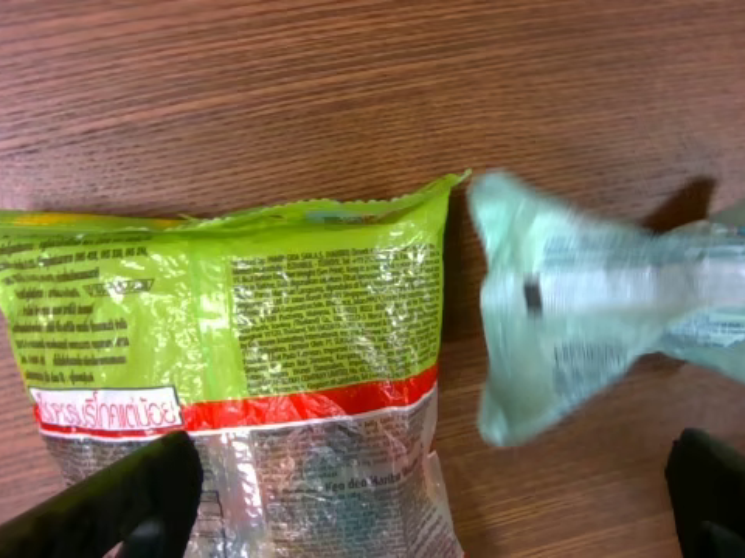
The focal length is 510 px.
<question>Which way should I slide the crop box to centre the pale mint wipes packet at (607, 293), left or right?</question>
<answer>Right.</answer>
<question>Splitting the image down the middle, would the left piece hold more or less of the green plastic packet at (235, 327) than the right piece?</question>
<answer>More.</answer>
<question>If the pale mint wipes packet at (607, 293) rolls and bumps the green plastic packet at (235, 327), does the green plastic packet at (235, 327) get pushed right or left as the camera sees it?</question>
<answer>Left.</answer>
